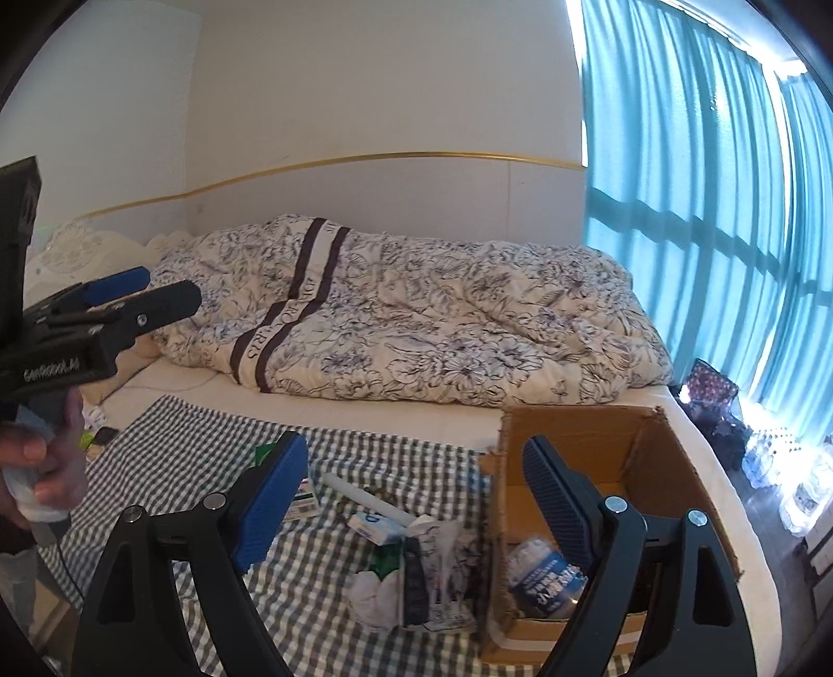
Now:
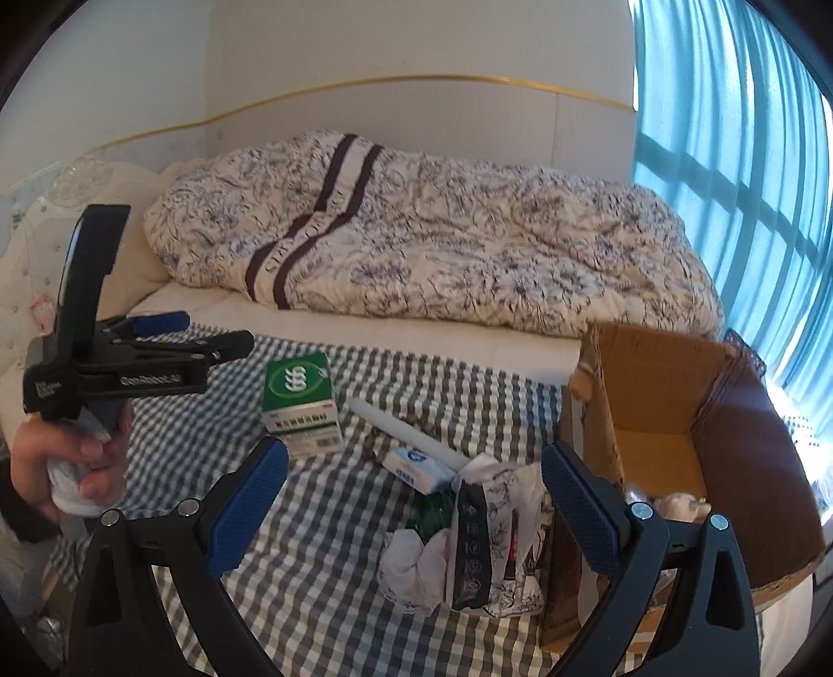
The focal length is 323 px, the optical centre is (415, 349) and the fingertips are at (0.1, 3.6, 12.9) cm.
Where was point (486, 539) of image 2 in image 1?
[423, 576]
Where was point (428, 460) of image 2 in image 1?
[381, 521]
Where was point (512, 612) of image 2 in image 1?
[443, 628]
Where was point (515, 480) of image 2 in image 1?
[439, 534]
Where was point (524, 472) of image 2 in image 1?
[446, 528]
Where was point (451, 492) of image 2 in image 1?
[402, 544]
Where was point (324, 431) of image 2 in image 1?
[304, 501]
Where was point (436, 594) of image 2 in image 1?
[391, 617]
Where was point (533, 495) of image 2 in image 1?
[455, 544]
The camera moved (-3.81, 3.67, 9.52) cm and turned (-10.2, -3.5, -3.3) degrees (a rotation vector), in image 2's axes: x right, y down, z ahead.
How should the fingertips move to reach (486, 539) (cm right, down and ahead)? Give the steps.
In image 1: (423, 576)
Lens distortion: too large to triangulate
Estimated depth: about 19.9 cm
Right of the camera: about 5.1 cm
Down from the camera: about 13.6 cm
From the fingertips = (right, down, depth) - fingertips = (5.1, 13.6, 19.9) - (0.1, 3.6, 12.9) = (5.0, 10.0, 7.0) cm
Between the fingers? no
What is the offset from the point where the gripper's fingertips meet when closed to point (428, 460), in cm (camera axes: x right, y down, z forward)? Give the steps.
In image 1: (381, 521)
Lens distortion: too large to triangulate
Estimated depth: about 25.9 cm
Right of the camera: about 1.0 cm
Down from the camera: about 9.3 cm
From the fingertips = (right, down, depth) - fingertips = (1.0, 9.3, 25.9) - (0.1, 3.6, 12.9) = (0.9, 5.7, 13.0) cm
Between the fingers? no
